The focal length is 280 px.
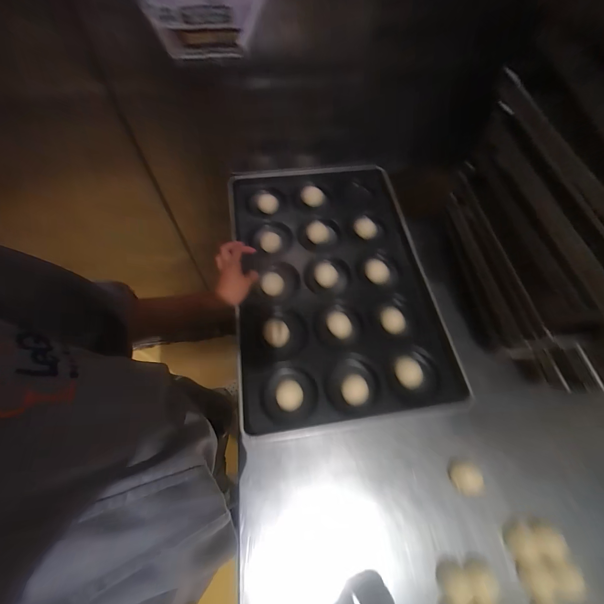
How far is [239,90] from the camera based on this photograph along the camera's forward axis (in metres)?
0.56

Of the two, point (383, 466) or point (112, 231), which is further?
point (112, 231)

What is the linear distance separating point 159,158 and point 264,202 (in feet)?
0.84

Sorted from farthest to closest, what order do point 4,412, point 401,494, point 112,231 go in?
point 112,231 > point 401,494 > point 4,412

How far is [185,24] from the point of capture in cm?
43.0

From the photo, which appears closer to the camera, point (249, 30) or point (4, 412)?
point (4, 412)

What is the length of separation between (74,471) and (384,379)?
1.574 feet

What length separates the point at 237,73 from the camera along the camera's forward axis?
1.682 feet

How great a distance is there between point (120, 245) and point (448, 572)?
1.04m

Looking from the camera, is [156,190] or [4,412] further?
[156,190]

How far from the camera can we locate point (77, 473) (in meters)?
0.18

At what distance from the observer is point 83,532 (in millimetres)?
163

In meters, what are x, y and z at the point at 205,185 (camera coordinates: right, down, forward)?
(-0.241, -0.290, 0.700)

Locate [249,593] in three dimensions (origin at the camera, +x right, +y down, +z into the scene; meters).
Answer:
(-0.080, 0.440, 0.424)

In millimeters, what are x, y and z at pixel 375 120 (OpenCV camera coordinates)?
(209, -518, 803)

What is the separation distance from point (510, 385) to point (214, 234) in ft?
2.77

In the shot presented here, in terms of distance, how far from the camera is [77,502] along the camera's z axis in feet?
0.56

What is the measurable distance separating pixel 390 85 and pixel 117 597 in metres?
0.95

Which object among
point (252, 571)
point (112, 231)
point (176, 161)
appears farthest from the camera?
point (112, 231)

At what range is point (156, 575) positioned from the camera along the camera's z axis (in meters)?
0.18

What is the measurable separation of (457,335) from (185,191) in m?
0.77

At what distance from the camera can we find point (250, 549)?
1.471ft

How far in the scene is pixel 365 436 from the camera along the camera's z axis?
20.35 inches
